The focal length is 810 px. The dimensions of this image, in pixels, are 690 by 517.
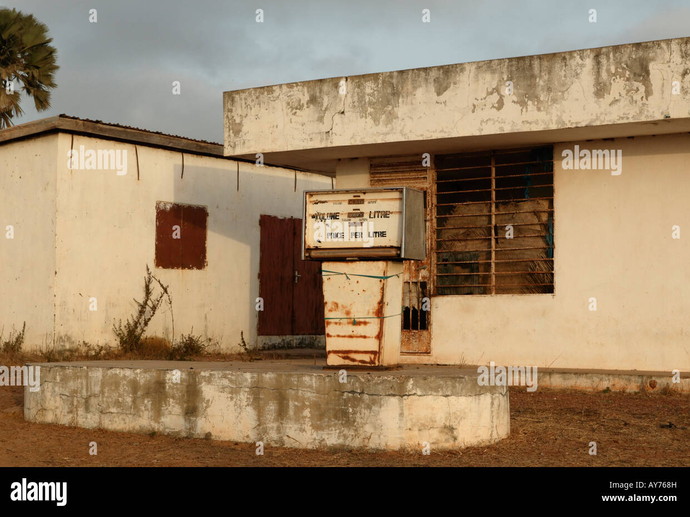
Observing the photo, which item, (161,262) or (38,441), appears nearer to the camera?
(38,441)

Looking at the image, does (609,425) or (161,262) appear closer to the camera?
(609,425)

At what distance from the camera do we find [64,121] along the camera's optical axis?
12.0 metres

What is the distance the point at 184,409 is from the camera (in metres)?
7.26

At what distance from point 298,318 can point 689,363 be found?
26.3 feet

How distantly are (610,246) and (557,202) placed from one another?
813 mm

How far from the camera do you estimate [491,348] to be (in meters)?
9.95

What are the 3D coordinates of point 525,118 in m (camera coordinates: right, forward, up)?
(2.03, 9.17, 1.57)

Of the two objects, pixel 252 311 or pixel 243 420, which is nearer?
pixel 243 420

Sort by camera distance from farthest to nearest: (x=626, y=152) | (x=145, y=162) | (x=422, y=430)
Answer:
(x=145, y=162), (x=626, y=152), (x=422, y=430)

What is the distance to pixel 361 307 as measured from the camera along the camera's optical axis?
7.09 m

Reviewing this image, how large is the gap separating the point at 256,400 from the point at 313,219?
5.49 ft

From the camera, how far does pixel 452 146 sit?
10080 millimetres

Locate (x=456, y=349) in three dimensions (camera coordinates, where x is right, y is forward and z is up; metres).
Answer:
(1.38, 10.14, -1.13)

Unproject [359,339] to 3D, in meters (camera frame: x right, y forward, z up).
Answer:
(0.13, 7.09, -0.71)

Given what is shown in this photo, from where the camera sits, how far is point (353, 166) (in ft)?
35.7

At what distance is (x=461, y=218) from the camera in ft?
34.0

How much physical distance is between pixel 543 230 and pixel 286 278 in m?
6.57

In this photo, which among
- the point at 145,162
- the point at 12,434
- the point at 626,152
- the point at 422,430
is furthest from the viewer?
the point at 145,162

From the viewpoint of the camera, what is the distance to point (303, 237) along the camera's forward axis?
735 centimetres

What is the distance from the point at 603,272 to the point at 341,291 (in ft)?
12.7

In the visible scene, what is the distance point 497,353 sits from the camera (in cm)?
991

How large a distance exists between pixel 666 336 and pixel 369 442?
444 centimetres
